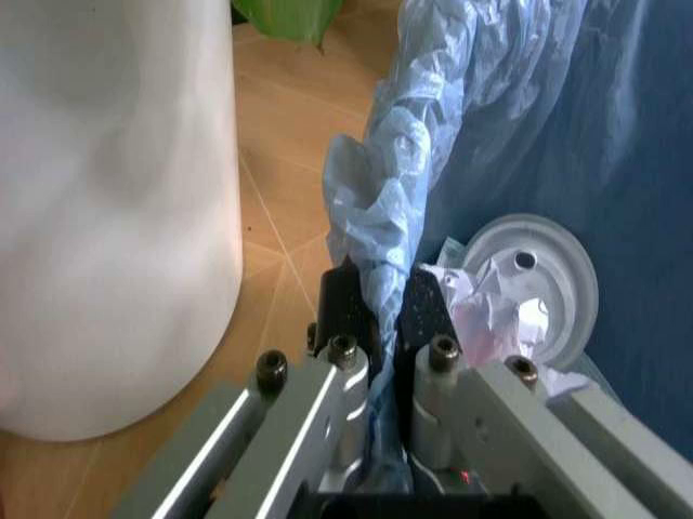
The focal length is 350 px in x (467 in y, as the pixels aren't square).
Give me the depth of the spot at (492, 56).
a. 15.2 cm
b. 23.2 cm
a.
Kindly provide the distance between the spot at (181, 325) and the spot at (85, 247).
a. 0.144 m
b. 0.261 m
a.
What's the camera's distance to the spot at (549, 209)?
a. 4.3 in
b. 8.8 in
b.
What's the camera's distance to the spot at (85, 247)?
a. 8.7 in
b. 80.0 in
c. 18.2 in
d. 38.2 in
a.
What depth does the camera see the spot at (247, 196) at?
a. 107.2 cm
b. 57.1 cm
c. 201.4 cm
b.
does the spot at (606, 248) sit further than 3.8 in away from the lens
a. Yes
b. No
a.
